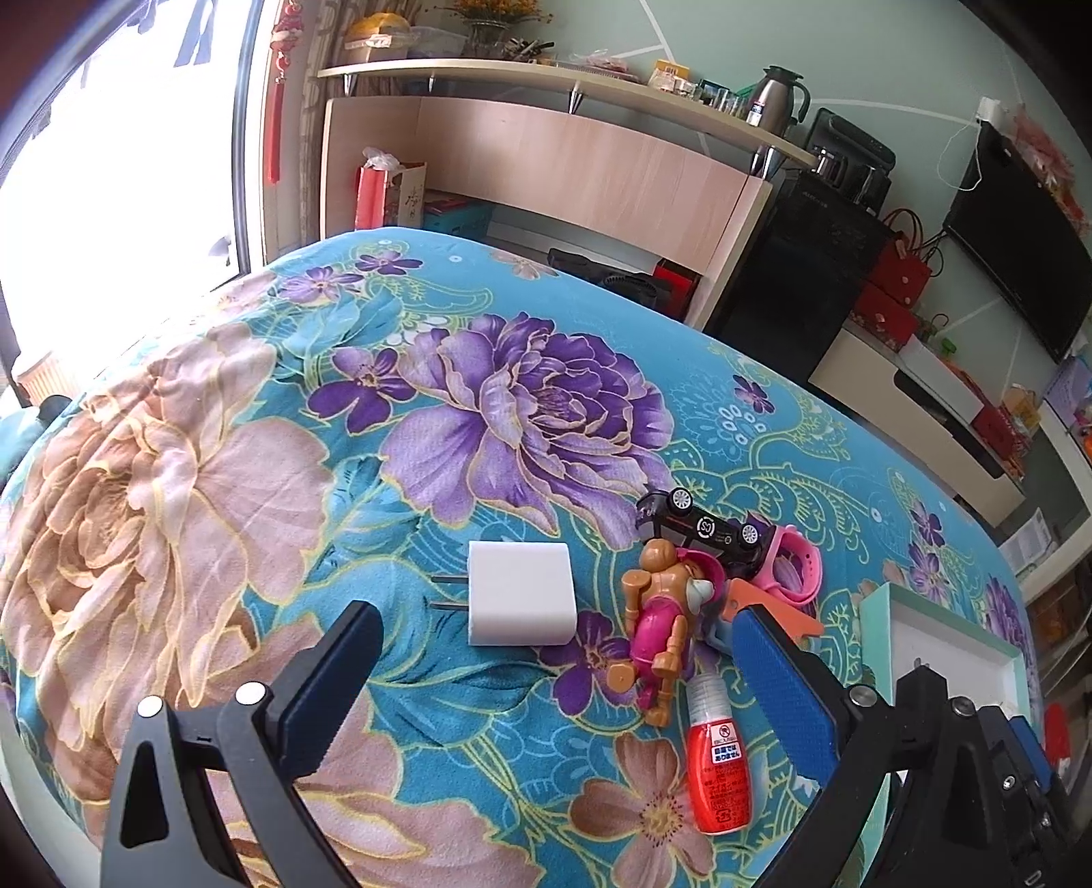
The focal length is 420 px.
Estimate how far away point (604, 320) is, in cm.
35.7
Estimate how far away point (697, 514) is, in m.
0.20
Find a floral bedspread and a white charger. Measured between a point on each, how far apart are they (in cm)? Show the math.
Floral bedspread: at (205, 479), depth ≈ 16.6 cm
White charger: at (523, 593), depth ≈ 15.8 cm
Difference across the image ≈ 17.9 cm
Depth difference = 16.6 - 15.8 = 0.8 cm
Distance = √(difference across the image² + depth difference²) = √(17.9² + 0.8²) = 17.9 cm
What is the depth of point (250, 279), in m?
0.28
